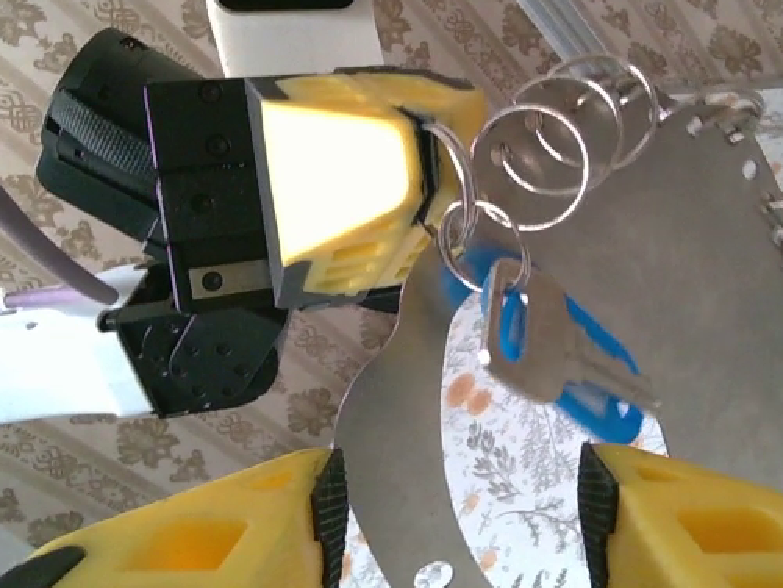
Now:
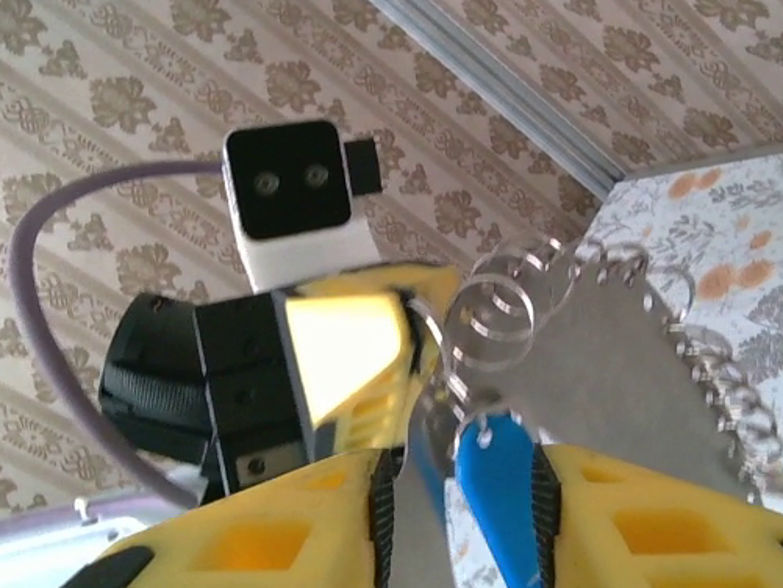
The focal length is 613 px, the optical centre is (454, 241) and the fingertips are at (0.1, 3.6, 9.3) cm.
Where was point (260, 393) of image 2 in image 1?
[222, 202]
